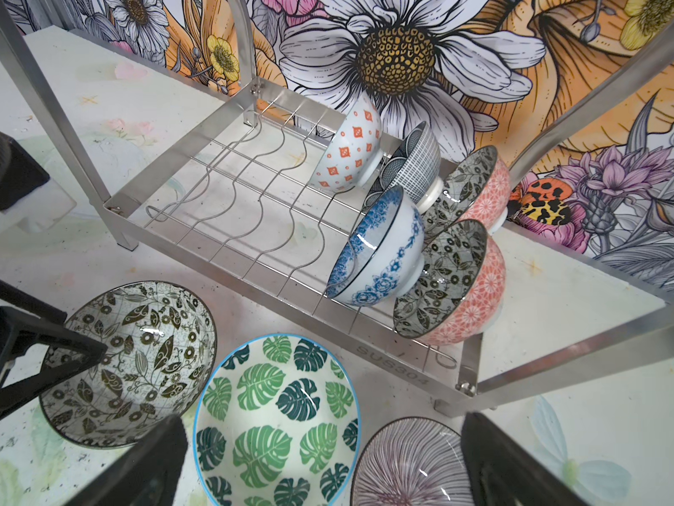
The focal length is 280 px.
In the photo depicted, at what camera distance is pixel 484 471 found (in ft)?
0.259

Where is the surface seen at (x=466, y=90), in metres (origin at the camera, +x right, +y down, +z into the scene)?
(0.168, -0.199, 0.391)

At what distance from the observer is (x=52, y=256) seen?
0.286 m

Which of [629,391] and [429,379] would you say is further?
[629,391]

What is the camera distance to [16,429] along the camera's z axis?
207mm

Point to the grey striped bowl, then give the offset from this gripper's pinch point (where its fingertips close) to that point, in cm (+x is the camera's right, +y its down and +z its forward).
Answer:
(409, 464), offset (6.6, 11.1, 14.1)

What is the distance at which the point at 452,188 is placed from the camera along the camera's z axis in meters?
0.383

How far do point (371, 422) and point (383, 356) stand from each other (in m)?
0.077

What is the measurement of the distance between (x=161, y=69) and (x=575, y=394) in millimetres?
786

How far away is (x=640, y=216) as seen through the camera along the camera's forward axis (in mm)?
420

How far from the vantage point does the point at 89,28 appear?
0.546m

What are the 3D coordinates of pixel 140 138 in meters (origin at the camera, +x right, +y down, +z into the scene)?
(-0.285, -0.154, 0.404)

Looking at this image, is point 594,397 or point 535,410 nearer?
point 535,410

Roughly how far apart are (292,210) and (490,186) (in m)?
0.234

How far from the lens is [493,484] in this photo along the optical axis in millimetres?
76

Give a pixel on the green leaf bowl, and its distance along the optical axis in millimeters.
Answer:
[278,421], 242 millimeters

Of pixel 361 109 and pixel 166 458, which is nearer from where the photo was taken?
pixel 166 458

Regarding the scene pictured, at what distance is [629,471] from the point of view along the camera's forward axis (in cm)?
29.3

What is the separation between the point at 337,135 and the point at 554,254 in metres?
0.380
